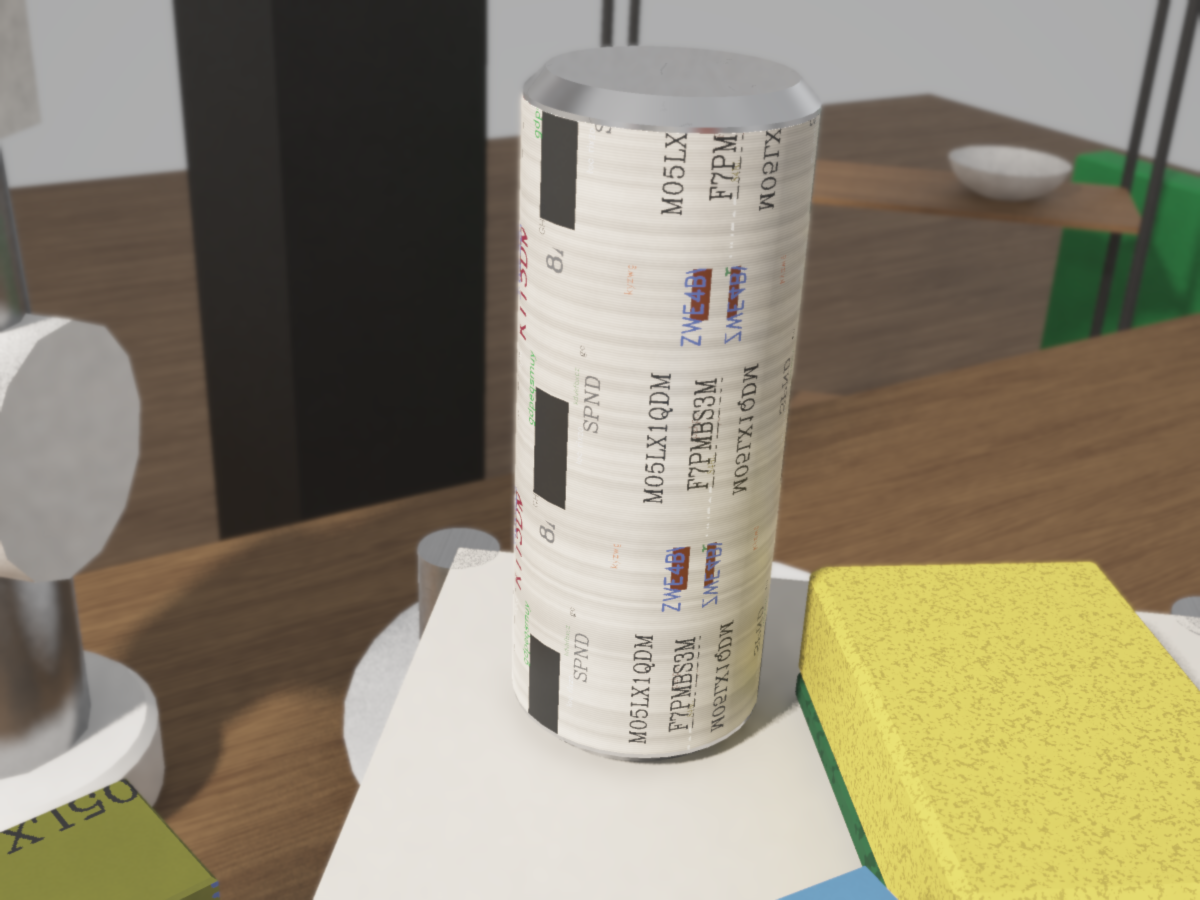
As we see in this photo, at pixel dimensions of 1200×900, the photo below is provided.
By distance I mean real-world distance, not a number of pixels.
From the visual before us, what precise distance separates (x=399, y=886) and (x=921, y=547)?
56.2 centimetres

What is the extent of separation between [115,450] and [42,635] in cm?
7.1

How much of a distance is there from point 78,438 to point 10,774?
13.3cm

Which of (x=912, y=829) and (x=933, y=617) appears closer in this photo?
(x=912, y=829)

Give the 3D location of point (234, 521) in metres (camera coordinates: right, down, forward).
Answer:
(-0.603, 0.118, 2.342)

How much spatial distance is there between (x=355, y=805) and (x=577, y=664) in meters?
0.050

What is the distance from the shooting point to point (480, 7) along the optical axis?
185.8cm

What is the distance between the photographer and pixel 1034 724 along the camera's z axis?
9.88 inches

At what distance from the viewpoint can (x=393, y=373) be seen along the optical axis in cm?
200.8

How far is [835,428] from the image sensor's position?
2.984 feet

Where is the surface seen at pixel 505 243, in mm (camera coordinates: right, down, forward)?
(-273, -596, 4100)

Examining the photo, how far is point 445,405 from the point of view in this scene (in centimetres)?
207.6

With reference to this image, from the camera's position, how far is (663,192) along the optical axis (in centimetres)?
23.3

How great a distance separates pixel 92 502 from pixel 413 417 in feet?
5.113

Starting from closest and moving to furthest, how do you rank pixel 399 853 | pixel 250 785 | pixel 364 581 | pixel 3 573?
pixel 399 853
pixel 3 573
pixel 250 785
pixel 364 581

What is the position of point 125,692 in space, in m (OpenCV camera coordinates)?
(-0.190, 0.097, 0.570)

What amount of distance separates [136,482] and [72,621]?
7.451ft

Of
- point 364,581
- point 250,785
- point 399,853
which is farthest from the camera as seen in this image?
point 364,581

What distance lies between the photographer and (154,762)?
0.555m

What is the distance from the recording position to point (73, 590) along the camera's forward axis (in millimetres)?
535

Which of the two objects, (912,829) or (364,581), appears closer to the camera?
(912,829)

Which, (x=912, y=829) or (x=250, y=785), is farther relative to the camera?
(x=250, y=785)

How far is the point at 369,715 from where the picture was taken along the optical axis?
58.7 cm
